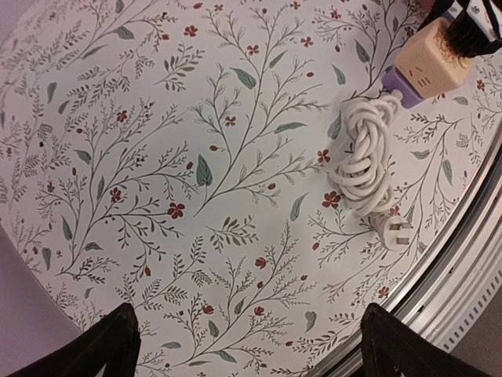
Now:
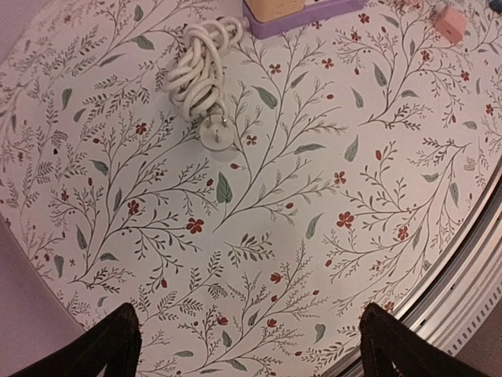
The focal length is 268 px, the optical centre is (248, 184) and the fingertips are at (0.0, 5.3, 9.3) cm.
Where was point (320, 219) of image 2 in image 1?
[304, 200]
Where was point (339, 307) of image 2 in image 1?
[329, 293]
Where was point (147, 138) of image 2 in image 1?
[128, 125]
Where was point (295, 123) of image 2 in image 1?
[275, 102]
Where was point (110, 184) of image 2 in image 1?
[93, 173]
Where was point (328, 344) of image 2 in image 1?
[320, 333]
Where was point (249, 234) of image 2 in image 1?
[230, 217]
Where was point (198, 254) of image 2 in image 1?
[180, 240]
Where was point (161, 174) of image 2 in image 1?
[141, 160]
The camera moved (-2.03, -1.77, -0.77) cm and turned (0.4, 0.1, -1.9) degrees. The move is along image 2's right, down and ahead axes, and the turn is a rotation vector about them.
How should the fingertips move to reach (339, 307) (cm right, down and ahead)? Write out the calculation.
Same point in image 1: (329, 293)
Lens distortion: too large to triangulate
Depth ≈ 27.6 cm
Right of the camera ≈ 10.5 cm
Down from the camera ≈ 14.2 cm
Offset = (right, down, depth) − fingertips = (10.5, 14.2, 27.6) − (0.0, 5.3, 9.3) = (10.5, 8.9, 18.3) cm
Would closing now pinch that exact spot? no
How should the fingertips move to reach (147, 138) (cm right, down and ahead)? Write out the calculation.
Same point in image 1: (128, 125)
Lens distortion: too large to triangulate
Depth ≈ 28.6 cm
Right of the camera ≈ -11.4 cm
Down from the camera ≈ -5.2 cm
Offset = (right, down, depth) − fingertips = (-11.4, -5.2, 28.6) − (0.0, 5.3, 9.3) = (-11.4, -10.5, 19.3) cm
Would closing now pinch that exact spot? no
